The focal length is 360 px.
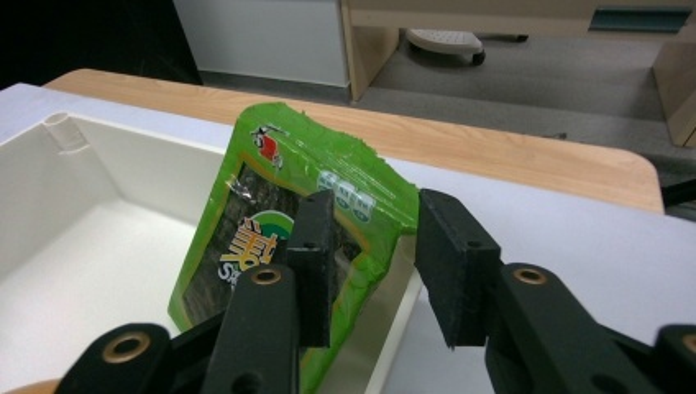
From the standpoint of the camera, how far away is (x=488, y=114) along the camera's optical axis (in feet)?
4.580

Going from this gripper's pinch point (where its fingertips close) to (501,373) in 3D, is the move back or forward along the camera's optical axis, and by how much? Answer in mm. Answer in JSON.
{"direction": "back", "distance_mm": 43}

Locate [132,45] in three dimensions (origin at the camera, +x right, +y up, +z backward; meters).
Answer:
(-0.839, 0.592, -1.382)

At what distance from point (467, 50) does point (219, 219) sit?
1718 mm

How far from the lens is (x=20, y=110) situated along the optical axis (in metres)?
0.460

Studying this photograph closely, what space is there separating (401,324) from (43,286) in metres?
0.266

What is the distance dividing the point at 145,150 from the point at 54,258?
0.116m

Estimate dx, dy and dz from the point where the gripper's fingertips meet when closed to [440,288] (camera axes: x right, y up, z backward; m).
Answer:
(0.013, -0.015, 0.028)

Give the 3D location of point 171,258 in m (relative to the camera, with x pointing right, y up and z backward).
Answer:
(-0.127, -0.045, -0.256)

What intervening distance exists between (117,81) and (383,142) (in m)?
0.437

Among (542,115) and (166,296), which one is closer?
(166,296)

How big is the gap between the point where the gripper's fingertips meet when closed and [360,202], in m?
0.012

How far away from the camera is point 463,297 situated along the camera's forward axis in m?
0.075

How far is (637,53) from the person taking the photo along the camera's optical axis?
1.592 meters

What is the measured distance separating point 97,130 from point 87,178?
5.3 centimetres

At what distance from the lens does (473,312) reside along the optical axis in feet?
0.249

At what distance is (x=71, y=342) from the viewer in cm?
21.8

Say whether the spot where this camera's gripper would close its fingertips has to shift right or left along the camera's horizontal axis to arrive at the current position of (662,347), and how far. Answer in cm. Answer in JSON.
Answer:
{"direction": "right", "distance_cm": 4.0}

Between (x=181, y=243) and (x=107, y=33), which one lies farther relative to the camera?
(x=107, y=33)

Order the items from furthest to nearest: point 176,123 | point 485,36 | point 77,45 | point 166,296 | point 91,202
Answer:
point 485,36 → point 77,45 → point 176,123 → point 91,202 → point 166,296

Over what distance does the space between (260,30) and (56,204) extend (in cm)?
140.1

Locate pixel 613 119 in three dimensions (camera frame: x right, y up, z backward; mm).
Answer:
(973, 284, -1293)

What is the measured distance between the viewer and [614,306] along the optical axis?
0.654ft

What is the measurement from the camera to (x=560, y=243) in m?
0.232

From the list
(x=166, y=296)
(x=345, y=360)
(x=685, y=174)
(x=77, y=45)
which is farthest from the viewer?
(x=77, y=45)

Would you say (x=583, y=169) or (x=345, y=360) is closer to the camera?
(x=345, y=360)

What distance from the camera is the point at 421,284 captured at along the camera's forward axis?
0.120 metres
